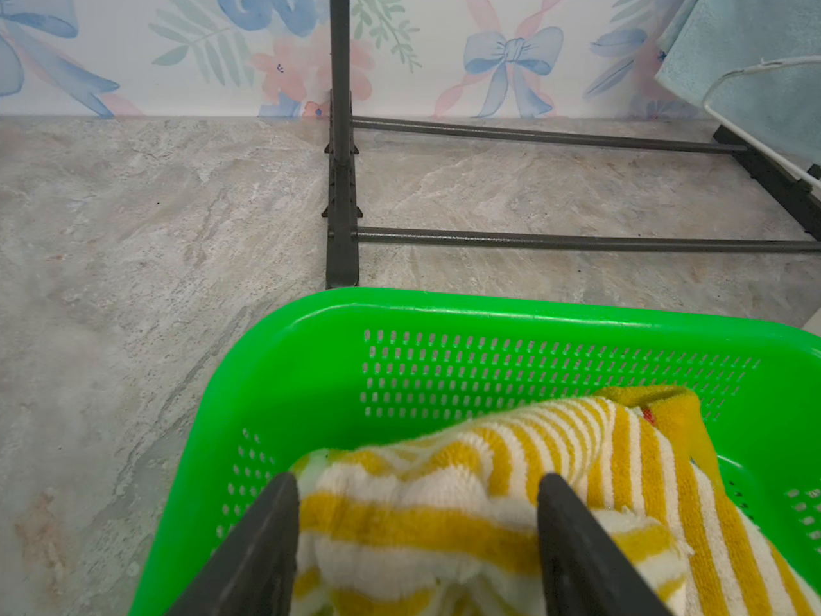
how far forward along the gripper's axis is the green plastic basket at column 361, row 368 relative to the finger tips
Use metres. Round it. Digits only. 0.13
Relative to the TCP, is the green plastic basket off to the right? nope
